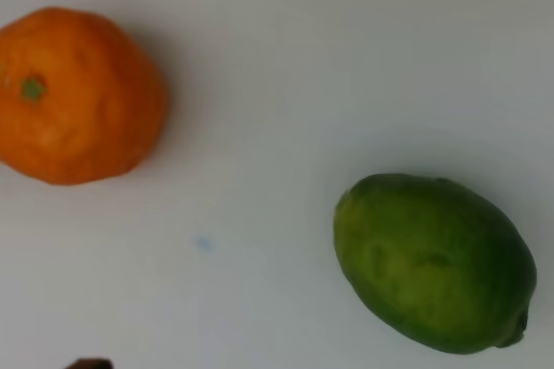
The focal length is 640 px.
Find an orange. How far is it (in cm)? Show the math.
Pixel: (81, 92)
Endpoints: (84, 12), (84, 181)
Apparent span = 181 - 12 = 169 px
Actual span ≈ 6.5 cm
Distance from the camera = focal length × actual span / apparent span = 640 × 6.5 / 169 = 24.6 cm
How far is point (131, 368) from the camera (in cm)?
29.5
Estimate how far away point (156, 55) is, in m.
0.294
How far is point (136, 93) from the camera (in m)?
0.252
